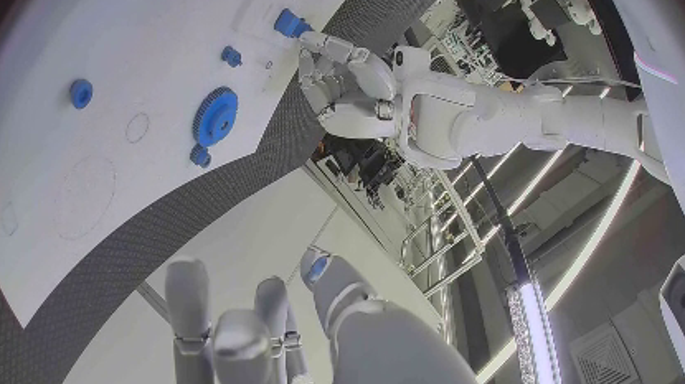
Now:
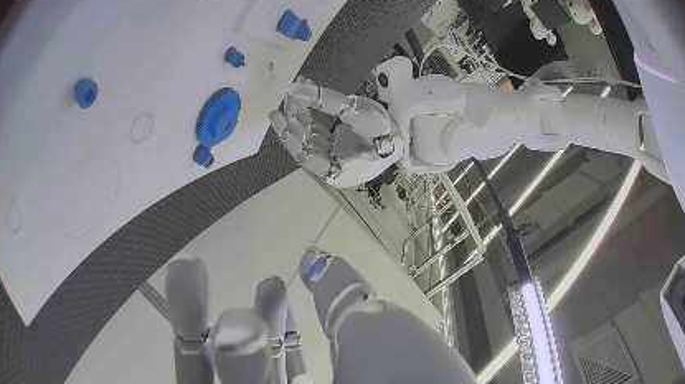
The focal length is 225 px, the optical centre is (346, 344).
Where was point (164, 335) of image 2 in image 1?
[163, 336]
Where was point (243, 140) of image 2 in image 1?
[241, 140]
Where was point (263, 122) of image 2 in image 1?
[261, 121]
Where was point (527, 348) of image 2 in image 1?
[525, 347]
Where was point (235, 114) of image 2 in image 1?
[232, 113]
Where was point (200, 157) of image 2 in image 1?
[197, 157]
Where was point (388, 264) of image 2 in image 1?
[387, 264]
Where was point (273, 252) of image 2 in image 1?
[271, 252]
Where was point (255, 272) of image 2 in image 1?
[254, 272]
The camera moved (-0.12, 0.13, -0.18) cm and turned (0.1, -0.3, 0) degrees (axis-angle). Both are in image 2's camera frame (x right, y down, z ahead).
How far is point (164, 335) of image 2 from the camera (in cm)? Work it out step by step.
Same point in image 1: (163, 336)
Lens distortion: too large to triangulate
Depth ≈ 97.9 cm
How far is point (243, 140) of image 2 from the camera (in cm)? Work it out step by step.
Same point in image 1: (241, 140)
Lens distortion: too large to triangulate
Depth ≈ 28.9 cm
